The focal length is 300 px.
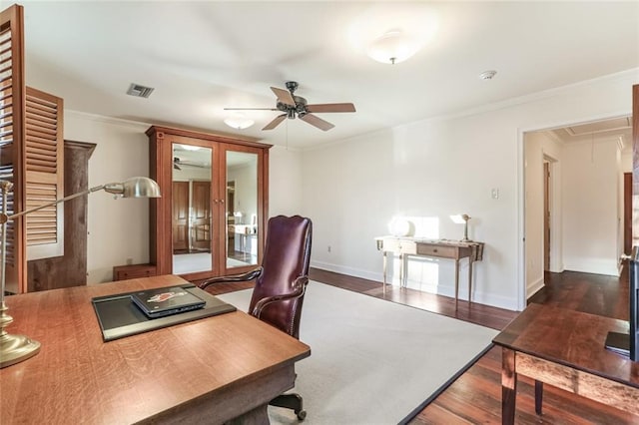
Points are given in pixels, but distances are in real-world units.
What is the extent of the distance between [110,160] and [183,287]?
3.62 metres

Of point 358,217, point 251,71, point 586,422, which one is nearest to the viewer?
point 586,422

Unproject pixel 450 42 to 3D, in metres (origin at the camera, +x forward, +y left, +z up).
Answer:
(2.25, -0.99, 1.28)

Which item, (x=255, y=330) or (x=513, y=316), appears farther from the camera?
(x=513, y=316)

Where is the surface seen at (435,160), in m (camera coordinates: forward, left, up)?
(4.25, -1.65, 0.74)

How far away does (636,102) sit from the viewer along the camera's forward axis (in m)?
1.17

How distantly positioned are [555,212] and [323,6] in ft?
19.6

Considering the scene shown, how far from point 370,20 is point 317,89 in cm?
122

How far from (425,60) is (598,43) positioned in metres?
1.26

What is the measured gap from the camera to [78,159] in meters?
3.15

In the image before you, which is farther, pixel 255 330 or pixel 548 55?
pixel 548 55

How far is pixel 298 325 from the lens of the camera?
183cm

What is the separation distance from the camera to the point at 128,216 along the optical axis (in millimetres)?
4441

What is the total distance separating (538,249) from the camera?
4.53 m

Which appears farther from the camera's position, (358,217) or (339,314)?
(358,217)

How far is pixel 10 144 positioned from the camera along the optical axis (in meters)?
1.28

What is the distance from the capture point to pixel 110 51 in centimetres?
242

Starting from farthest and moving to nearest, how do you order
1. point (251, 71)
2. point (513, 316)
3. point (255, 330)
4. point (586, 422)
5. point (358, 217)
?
point (358, 217)
point (513, 316)
point (251, 71)
point (586, 422)
point (255, 330)

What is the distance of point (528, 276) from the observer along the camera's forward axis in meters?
4.13

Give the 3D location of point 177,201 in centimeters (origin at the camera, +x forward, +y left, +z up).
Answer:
(442, 210, 17)

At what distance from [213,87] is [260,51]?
38.4 inches

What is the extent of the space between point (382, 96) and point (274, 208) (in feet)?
11.1

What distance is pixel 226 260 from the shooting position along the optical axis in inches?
194
